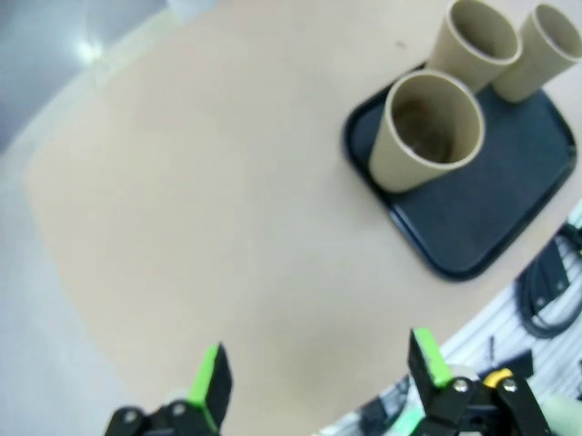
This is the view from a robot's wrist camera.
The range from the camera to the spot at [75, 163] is 42.4cm.
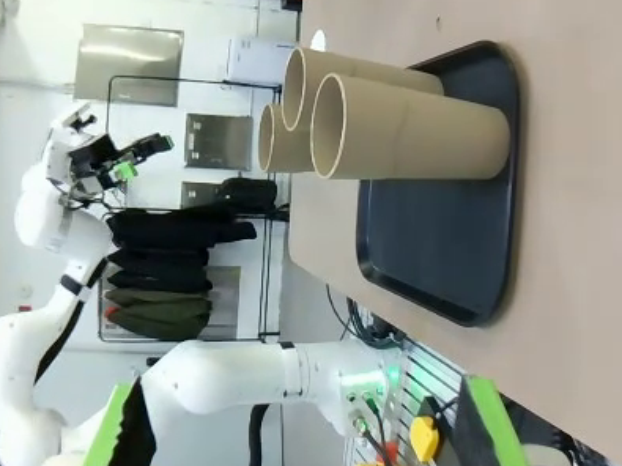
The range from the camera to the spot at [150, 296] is 390.2cm.
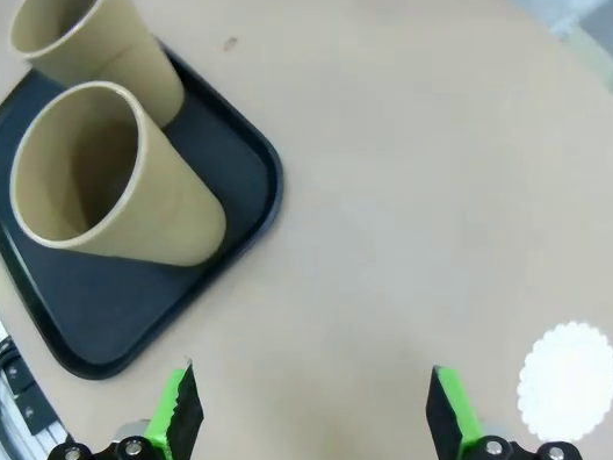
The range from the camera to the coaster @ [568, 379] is 27.8cm.
